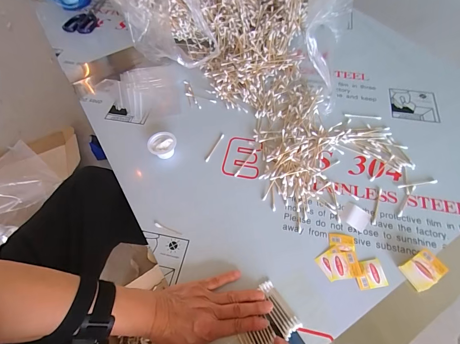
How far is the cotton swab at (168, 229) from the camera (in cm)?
46.9
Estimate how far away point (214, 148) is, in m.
0.553
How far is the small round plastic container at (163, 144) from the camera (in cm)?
54.7
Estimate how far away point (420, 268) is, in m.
0.396
